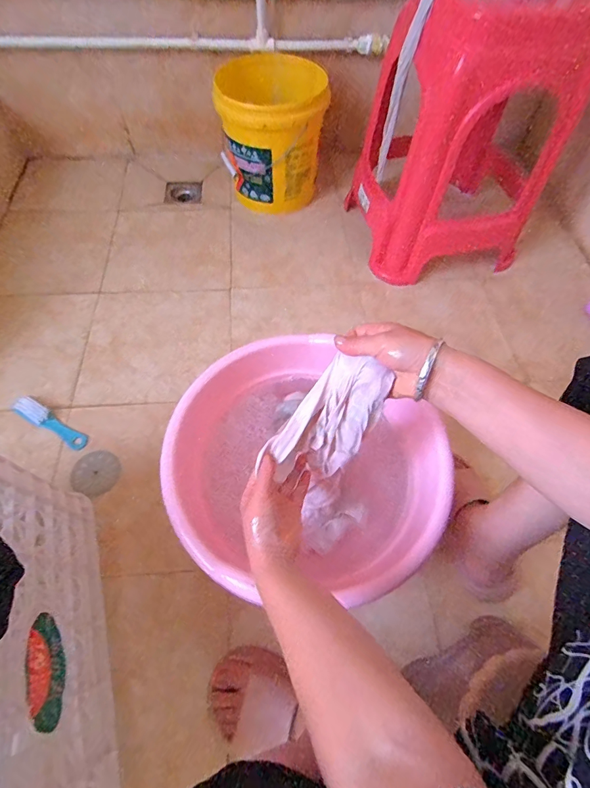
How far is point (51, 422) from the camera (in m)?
0.666
